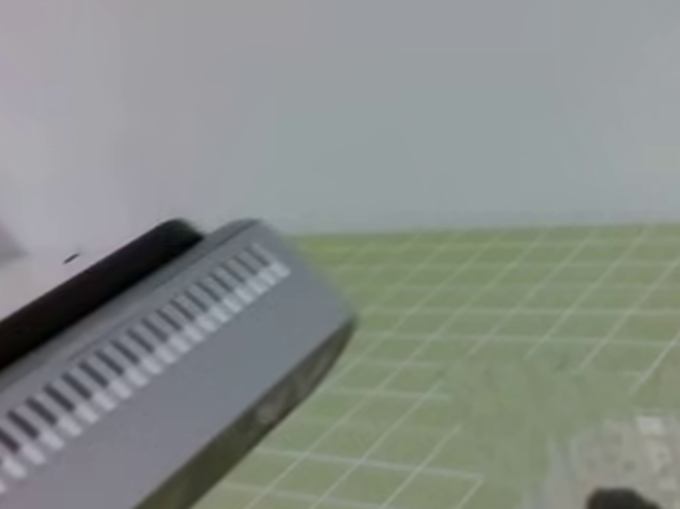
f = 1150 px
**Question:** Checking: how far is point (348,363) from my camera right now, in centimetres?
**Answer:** Depth: 85.2 centimetres.

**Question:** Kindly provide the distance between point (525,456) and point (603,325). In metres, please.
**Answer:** Straight line: 0.313 metres.

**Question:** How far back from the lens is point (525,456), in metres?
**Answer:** Roughly 0.487 metres.

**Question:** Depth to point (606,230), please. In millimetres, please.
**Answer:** Depth: 941 millimetres.

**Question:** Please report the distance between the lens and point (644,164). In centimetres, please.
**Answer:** Its depth is about 91.3 centimetres.

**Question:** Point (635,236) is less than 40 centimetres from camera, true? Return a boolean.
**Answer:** False

